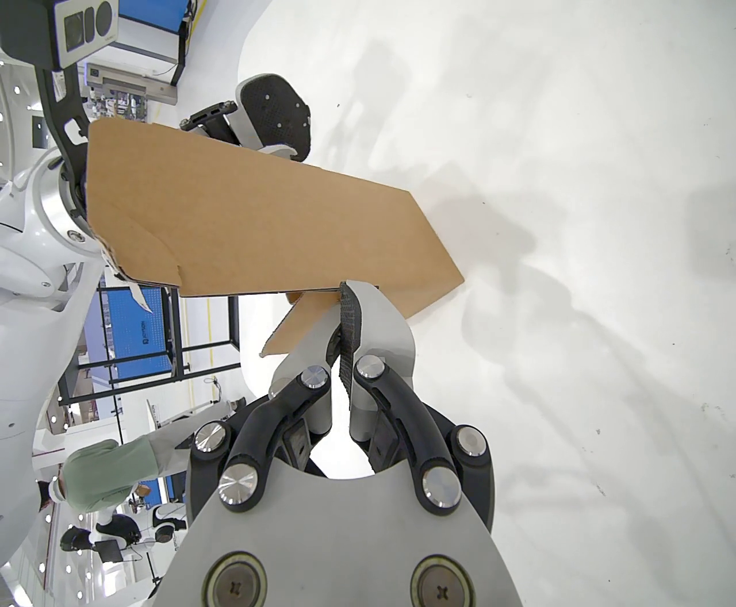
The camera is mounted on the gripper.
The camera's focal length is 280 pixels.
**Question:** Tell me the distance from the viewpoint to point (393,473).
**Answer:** 0.06 metres from the camera.

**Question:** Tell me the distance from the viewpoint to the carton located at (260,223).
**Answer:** 0.11 metres from the camera.

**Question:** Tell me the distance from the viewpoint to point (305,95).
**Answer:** 0.29 metres from the camera.

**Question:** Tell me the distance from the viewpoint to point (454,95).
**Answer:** 0.17 metres from the camera.

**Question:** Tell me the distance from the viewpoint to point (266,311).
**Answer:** 0.42 metres from the camera.

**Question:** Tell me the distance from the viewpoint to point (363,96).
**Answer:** 0.23 metres from the camera.

